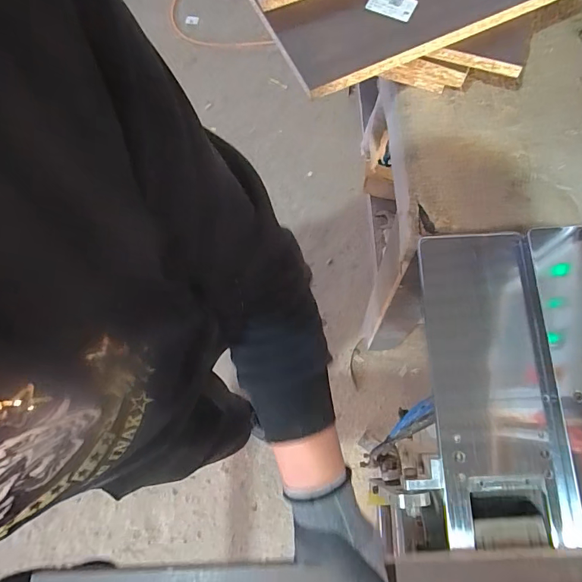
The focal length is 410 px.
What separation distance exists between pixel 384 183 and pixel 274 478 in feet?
3.259

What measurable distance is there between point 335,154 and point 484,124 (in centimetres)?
112.0

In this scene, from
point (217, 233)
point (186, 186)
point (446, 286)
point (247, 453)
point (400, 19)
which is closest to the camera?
point (186, 186)

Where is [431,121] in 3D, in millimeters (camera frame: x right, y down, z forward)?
(207, -245, 570)

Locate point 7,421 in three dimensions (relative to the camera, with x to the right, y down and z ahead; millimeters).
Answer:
(-130, 61, 205)

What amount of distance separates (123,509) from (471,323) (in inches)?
48.16

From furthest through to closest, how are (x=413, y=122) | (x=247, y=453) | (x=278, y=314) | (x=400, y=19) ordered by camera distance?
(x=247, y=453), (x=413, y=122), (x=400, y=19), (x=278, y=314)

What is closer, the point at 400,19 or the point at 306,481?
the point at 306,481

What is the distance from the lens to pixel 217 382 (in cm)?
63.4

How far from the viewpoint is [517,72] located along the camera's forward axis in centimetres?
51.1

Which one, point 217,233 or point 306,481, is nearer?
point 217,233

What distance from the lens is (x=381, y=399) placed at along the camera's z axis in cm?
133.9

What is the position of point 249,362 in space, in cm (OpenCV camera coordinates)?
(-3.6, 6.8, 39.0)

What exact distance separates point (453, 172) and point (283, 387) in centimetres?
38.1

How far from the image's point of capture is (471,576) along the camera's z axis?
38.8 centimetres

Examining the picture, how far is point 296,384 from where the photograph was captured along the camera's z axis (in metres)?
0.387

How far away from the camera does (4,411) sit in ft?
0.659

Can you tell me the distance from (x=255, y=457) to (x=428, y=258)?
0.853 m

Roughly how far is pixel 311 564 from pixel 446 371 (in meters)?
0.741

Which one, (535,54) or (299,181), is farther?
(299,181)

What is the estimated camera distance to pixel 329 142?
1.659 meters

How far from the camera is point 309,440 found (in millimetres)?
383

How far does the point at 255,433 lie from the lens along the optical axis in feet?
4.422
